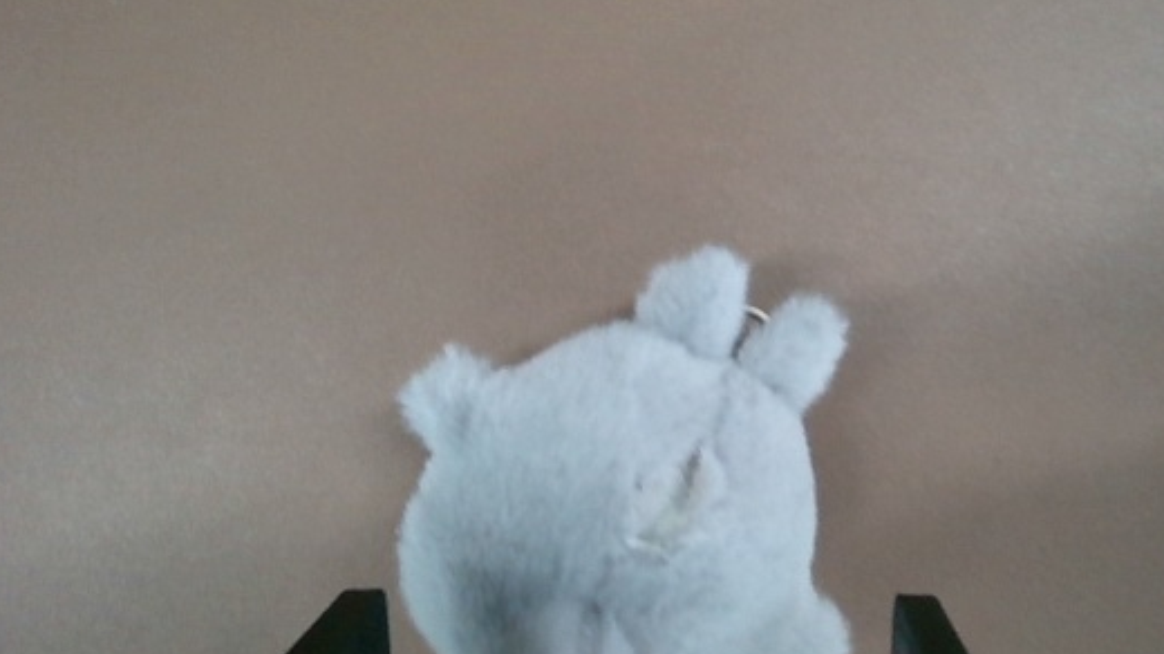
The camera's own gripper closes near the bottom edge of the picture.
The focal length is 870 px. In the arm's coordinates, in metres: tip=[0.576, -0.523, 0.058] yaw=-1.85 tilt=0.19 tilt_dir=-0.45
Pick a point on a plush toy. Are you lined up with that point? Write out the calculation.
Plush toy: pixel (609, 529)
Going straight down, the gripper lands at: (639, 644)
Error right in the image: about -0.005 m
Error up in the image: about 0.022 m
Image right, in the arm's axes = (cos(yaw), sin(yaw)) = (cos(-1.85), sin(-1.85)) = (-0.276, -0.961)
Image up, in the arm's axes = (-sin(yaw), cos(yaw)) = (0.961, -0.276)
Move = error right * image right + error up * image up = -0.005 * (-0.276, -0.961) + 0.022 * (0.961, -0.276) = (0.023, -0.001) m
New position = tip + move = (0.576, -0.523) + (0.023, -0.001) = (0.599, -0.524) m
Distance to move = sqrt(0.023^2 + (-0.001)^2) = 0.023 m
Lined up (within 0.02 m)? 0.023 >= 0.02, so no
